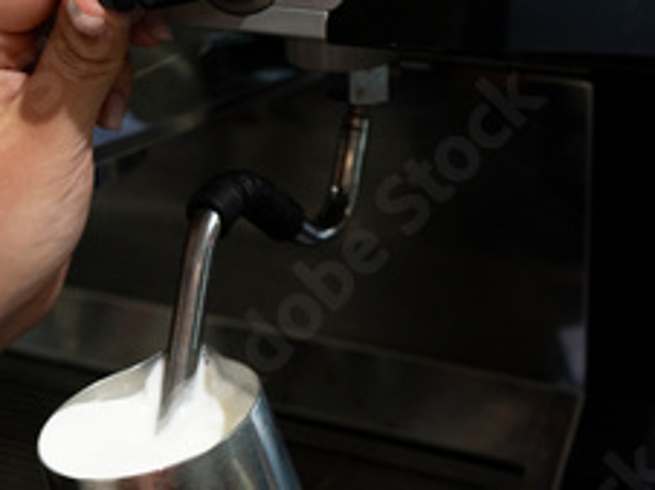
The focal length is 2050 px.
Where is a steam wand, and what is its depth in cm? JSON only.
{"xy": [265, 218], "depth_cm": 84.5}
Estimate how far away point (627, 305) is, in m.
1.170
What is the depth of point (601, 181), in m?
1.140
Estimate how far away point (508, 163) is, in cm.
118.5
